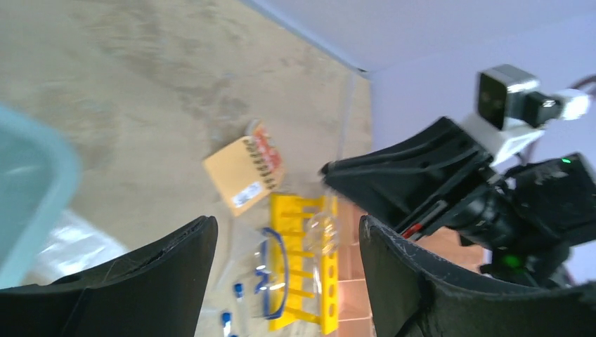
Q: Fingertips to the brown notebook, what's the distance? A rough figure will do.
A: I estimate 330 mm.
